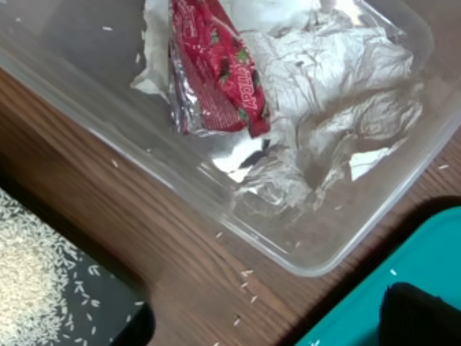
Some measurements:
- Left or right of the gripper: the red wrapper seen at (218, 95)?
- Right.
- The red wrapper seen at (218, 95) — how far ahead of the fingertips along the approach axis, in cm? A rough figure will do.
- About 20 cm.
